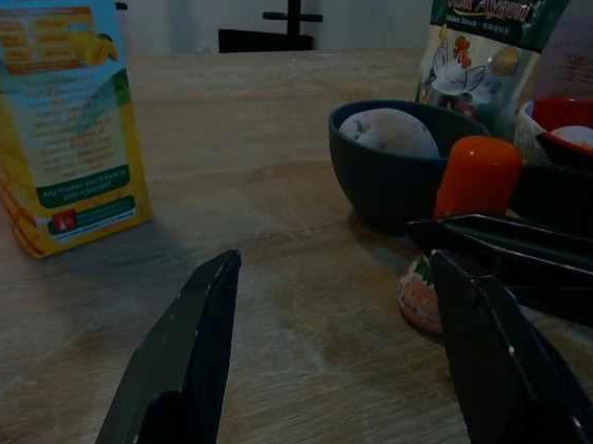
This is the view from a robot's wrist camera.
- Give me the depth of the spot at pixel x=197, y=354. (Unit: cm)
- 7.4 centimeters.
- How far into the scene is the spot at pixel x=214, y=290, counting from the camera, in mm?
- 89 millimeters.
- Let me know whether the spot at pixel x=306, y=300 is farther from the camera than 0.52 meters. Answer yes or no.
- No.
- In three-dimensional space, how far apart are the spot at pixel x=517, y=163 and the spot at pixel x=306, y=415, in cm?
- 13.2 centimeters.
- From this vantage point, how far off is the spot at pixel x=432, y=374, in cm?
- 18.7 centimeters.
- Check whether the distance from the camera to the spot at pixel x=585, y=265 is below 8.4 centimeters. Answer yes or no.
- No.
